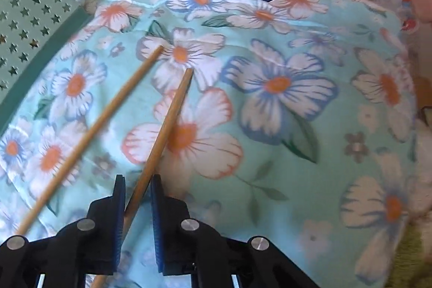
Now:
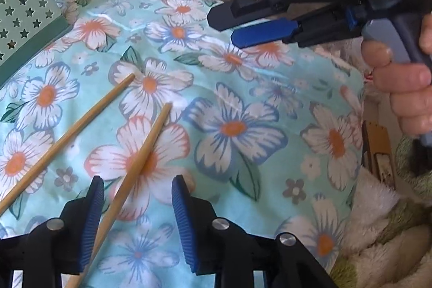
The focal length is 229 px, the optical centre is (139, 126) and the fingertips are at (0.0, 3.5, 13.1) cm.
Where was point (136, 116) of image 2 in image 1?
[171, 89]
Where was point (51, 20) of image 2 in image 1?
[70, 13]
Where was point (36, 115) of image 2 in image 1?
[66, 106]
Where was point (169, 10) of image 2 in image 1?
out of view
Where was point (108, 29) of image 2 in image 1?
[129, 10]
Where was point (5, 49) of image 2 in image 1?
[28, 49]
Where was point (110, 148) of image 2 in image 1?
[147, 127]
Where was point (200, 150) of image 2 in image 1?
[245, 113]
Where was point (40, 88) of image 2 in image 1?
[68, 79]
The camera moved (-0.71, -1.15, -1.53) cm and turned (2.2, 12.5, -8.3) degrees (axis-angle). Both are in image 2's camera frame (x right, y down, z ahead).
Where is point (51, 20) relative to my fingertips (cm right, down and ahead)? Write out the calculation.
Match in image 1: (70, 13)
Lens distortion: too large to triangulate
Estimated depth ≈ 23.3 cm
Right of the camera ≈ -10.2 cm
Down from the camera ≈ -12.3 cm
Offset = (right, down, depth) - fingertips = (-10.2, -12.3, 23.3) - (0.0, 3.5, 13.1) = (-10.2, -15.8, 10.2) cm
Would the fingertips close on that exact spot? no
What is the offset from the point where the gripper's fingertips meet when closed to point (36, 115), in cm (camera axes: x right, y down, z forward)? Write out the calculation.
Match in image 1: (66, 106)
Lens distortion: too large to triangulate
Estimated depth ≈ 18.1 cm
Right of the camera ≈ -8.8 cm
Down from the camera ≈ -0.9 cm
Offset = (right, down, depth) - fingertips = (-8.8, -0.9, 18.1) - (0.0, 3.5, 13.1) = (-8.8, -4.4, 5.0) cm
Would the fingertips close on that exact spot? no
